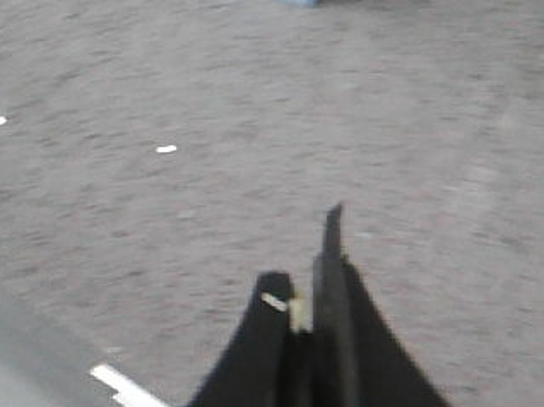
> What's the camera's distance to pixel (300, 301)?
Somewhere near 11.1 cm.
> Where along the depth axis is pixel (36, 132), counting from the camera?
35.0 cm, roughly.
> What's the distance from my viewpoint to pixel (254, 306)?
Estimated at 10.3 cm.
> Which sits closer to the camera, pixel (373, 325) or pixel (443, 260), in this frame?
Pixel (373, 325), it seems.
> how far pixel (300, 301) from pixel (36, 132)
Around 26.2 cm.
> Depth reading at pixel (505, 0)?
That's 37.6 cm.
